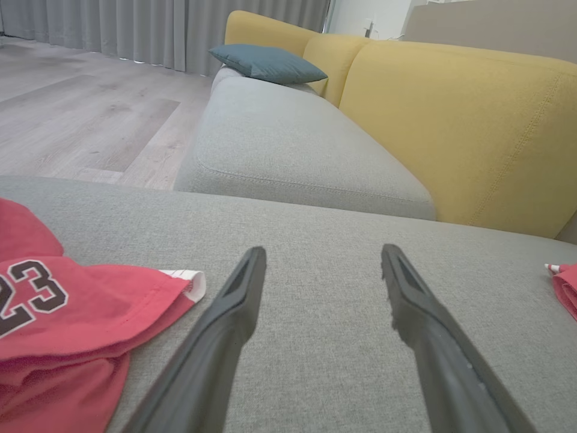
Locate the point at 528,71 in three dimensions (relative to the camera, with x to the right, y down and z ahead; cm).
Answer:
(48.1, -29.5, 53.8)

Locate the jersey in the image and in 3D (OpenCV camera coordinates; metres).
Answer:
[27, 325], at (-0.128, 0.054, 0.151)

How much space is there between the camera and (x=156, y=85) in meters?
2.455

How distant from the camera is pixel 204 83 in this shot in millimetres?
2969

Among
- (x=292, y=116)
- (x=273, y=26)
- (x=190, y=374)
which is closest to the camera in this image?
(x=190, y=374)

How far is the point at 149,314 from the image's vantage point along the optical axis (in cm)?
18.4

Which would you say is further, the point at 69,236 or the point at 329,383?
the point at 69,236

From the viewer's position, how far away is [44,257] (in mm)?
174

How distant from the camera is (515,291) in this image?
29.3 cm

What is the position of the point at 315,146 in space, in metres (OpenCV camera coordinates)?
(0.064, -0.158, 0.668)

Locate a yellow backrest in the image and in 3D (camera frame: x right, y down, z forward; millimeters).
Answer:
(478, 127), at (421, -200, 612)

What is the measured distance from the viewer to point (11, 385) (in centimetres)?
11.9

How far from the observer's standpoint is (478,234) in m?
0.431

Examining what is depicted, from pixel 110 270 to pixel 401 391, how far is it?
20.5 cm

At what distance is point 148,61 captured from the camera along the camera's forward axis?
3.241m

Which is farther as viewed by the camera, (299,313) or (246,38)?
(246,38)

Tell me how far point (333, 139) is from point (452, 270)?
1.667 feet

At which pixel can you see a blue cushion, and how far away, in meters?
(264, 64), 1.493 meters

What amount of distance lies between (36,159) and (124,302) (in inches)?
48.64

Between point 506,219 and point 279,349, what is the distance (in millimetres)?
642
